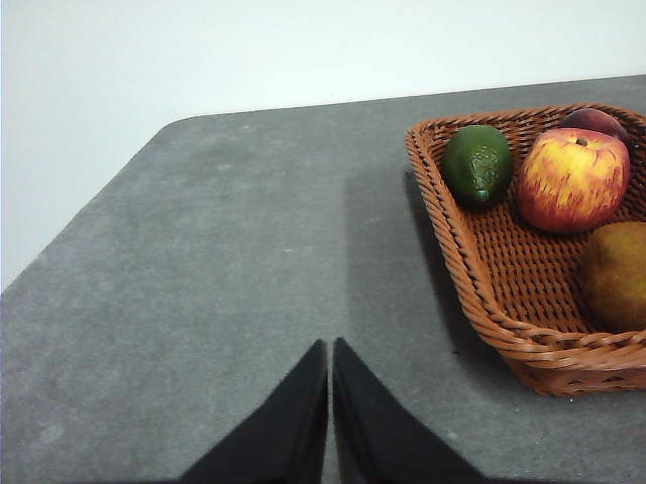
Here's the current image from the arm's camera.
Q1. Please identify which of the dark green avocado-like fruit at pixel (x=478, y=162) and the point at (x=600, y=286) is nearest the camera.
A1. the point at (x=600, y=286)

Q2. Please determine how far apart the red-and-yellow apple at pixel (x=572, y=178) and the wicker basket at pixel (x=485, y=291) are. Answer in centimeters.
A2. 13.4 centimeters

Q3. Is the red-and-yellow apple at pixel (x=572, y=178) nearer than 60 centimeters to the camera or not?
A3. yes

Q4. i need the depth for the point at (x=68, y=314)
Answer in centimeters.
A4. 33.0 centimeters

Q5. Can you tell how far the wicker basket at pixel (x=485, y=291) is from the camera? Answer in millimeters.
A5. 217 millimeters

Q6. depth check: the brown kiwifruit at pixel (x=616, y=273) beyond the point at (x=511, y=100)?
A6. no

